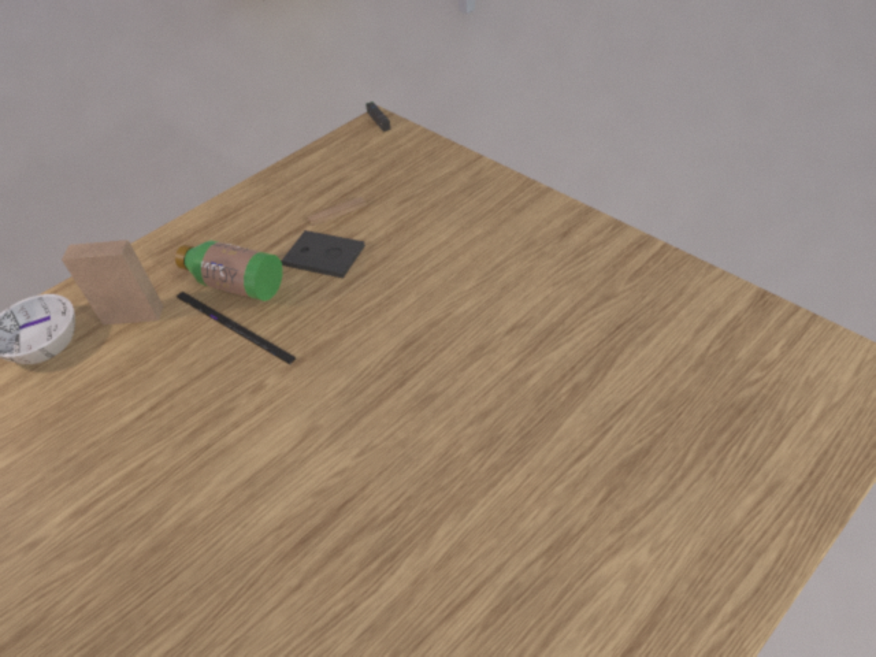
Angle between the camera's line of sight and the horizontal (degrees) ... 47
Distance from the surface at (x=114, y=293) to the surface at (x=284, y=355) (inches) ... 8.4
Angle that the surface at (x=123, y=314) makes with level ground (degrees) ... 90
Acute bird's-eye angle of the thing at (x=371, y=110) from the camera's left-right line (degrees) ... 64
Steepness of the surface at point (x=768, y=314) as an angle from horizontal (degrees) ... 0
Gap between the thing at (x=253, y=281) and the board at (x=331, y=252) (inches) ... 1.0
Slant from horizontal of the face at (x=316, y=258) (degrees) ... 1
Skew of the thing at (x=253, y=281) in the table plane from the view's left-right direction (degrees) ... 23
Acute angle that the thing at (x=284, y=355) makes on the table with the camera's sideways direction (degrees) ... 37
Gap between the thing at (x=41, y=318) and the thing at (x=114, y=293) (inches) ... 0.9
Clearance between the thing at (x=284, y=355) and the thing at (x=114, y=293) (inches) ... 0.7
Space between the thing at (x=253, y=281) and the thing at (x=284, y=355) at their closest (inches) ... 0.7
